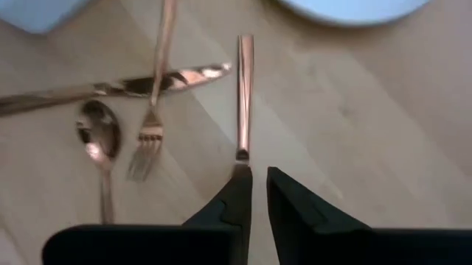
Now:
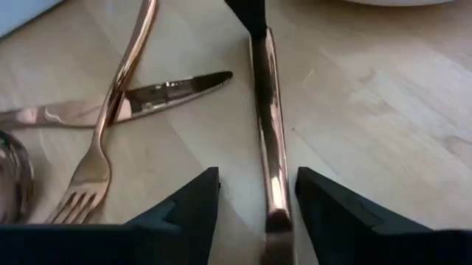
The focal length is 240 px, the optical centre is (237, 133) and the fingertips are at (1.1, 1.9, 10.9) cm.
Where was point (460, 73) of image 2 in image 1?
[365, 74]
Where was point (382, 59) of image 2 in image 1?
[322, 60]
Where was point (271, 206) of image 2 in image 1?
[240, 144]
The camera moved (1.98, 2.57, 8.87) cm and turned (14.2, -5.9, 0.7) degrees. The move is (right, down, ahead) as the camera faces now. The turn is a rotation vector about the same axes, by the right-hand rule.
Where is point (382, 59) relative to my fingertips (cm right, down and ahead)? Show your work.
Same point in image 1: (322, 60)
Lens distortion: small
Without the rotation = (322, 60) rotated by (-14.2, 5.9, -0.7) degrees = (346, 119)
Disparity in y = 119 - 59 = 60 px
Pixels from centre = 119 - 133 = -14 px
Depth = (focal length * move down - pixels from centre * move ahead) / disparity = (240 * 2.57 - (-14) * 8.87) / 60 = (616.8 - (-124.18)) / 60 = 740.98 / 60 = 12.3 cm
Right of the camera = (x - centre x) * depth / focal length = (382 - 237) * 12.3 / 240 = 7.4 cm
Down from the camera = (y - centre y) * depth / focal length = (59 - 133) * 12.3 / 240 = -3.8 cm
Offset = (right, down, depth) - fingertips = (7.4, -3.8, 12.3) - (1.1, 1.9, 10.9) = (6.3, -5.7, 1.4) cm
Between the fingers? no
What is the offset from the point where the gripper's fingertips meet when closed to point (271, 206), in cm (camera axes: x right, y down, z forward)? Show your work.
Same point in image 1: (240, 144)
Lens distortion: small
Without the rotation = (240, 144) rotated by (-14.2, 5.9, -0.7) degrees = (266, 206)
Disparity in x = 266 - 271 = -5 px, too small to triangulate
Depth by eye ≈ 10.4 cm
Right of the camera = (x - centre x) * depth / focal length = (271 - 237) * 10.4 / 240 = 1.5 cm
Down from the camera = (y - centre y) * depth / focal length = (206 - 133) * 10.4 / 240 = 3.2 cm
Offset = (right, down, depth) - fingertips = (1.5, 3.2, 10.4) - (1.1, 1.9, 10.9) = (0.4, 1.3, -0.5) cm
Between the fingers? maybe
